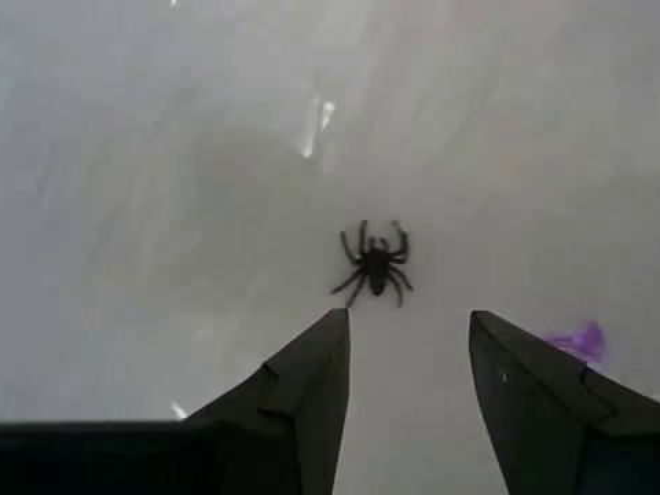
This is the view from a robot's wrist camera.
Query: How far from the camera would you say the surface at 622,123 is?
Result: 17.1 cm
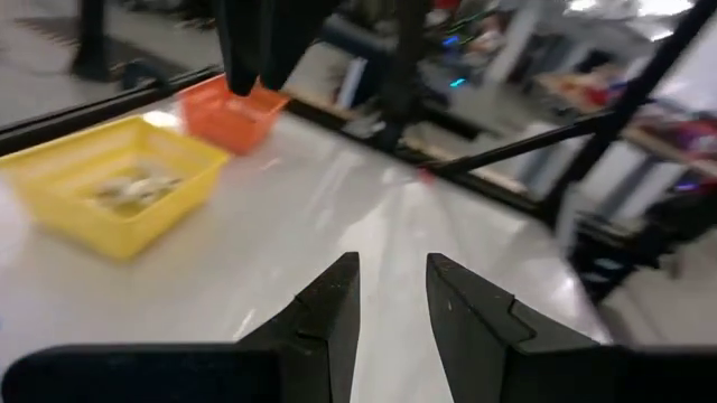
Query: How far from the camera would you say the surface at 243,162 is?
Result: 50.1 cm
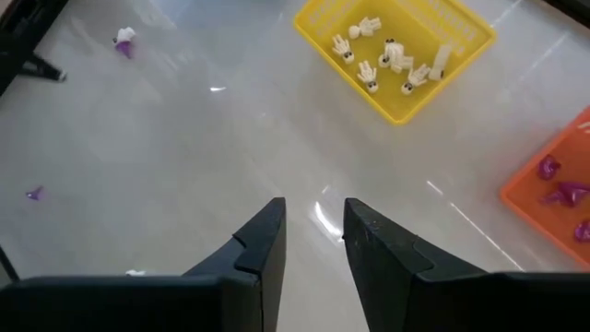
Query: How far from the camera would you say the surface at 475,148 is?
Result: 29.7 cm
